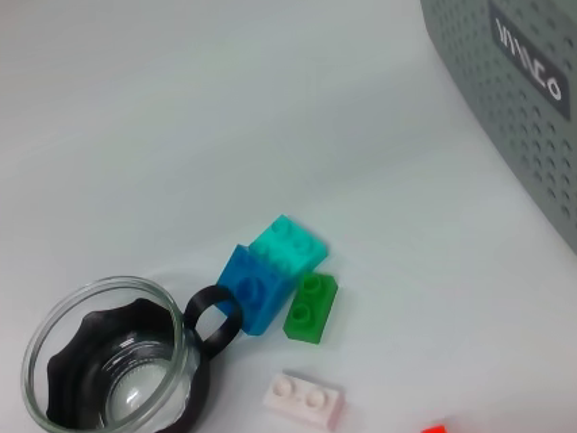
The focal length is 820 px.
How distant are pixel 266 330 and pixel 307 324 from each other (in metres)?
0.025

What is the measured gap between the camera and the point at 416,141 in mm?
425

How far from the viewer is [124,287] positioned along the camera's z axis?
37.2cm

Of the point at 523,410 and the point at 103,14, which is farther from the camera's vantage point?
the point at 103,14

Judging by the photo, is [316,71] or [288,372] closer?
[288,372]

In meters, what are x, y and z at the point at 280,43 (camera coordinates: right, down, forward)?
(-0.005, -0.106, 0.498)

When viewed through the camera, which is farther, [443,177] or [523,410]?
[443,177]

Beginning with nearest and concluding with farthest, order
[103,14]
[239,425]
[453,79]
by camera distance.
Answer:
[239,425] < [453,79] < [103,14]

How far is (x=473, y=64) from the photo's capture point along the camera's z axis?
0.372 m

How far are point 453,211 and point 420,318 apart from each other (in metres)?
0.058

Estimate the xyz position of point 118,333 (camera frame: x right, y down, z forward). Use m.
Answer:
(-0.080, 0.055, 0.383)

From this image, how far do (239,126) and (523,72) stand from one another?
19.8cm

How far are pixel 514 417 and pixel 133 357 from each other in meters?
0.173

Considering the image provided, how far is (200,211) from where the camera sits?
440 mm

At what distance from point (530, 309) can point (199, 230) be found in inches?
6.79

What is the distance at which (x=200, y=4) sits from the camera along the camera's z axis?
544 mm

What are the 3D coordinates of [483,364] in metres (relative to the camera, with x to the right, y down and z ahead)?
(0.081, 0.062, 0.347)

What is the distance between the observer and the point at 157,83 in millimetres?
511

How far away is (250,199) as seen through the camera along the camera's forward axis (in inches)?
17.12

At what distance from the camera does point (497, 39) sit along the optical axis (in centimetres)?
32.2

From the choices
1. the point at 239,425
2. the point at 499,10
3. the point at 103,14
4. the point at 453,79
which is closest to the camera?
the point at 499,10

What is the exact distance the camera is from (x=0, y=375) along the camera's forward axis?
41.8 cm

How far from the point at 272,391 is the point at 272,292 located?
47mm
